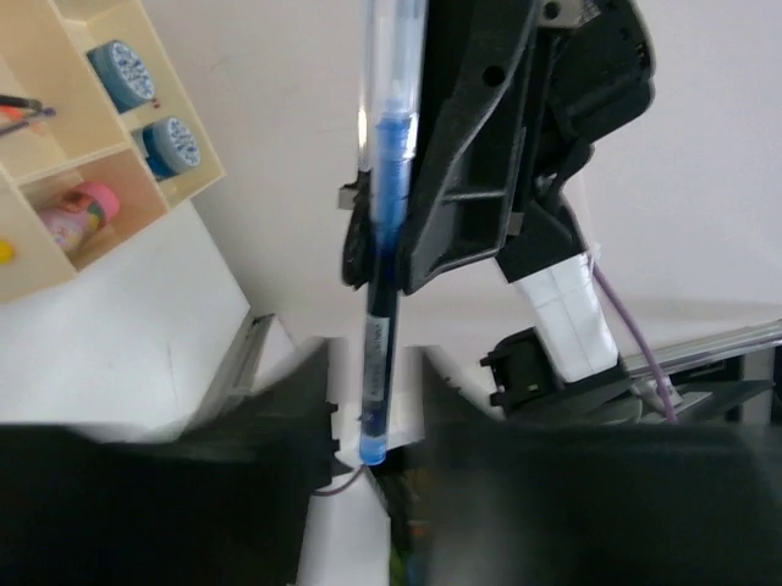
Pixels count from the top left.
- How far must you still advance to be level with the pen at pixel [400, 18]?
[1] 2cm [2] 4cm [3] 1cm
- [2] 4cm
